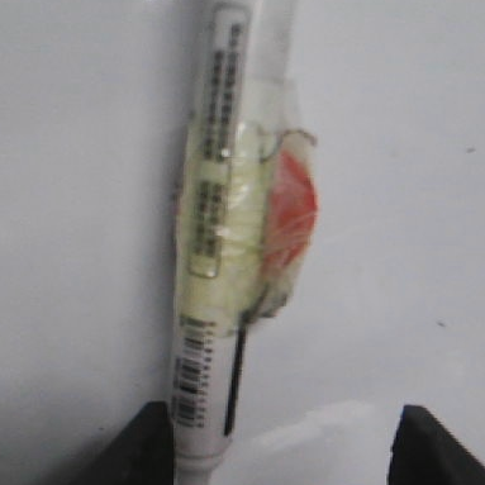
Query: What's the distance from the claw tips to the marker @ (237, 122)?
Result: 6.0 centimetres
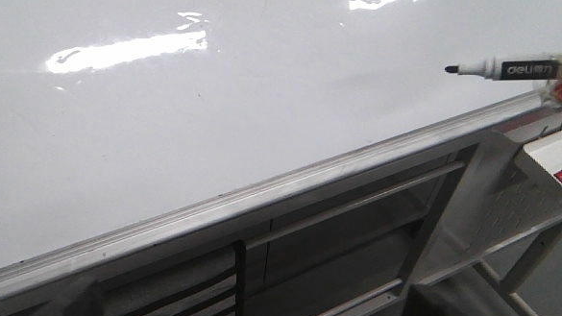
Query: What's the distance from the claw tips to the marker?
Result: 24.1 centimetres
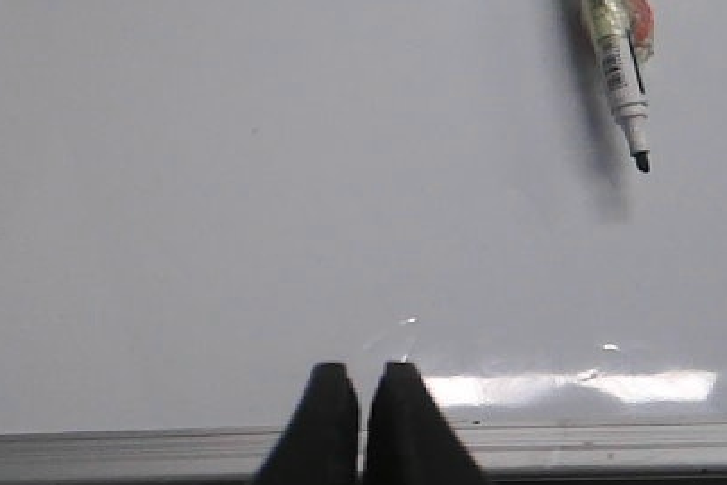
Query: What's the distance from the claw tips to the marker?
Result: 27.5 centimetres
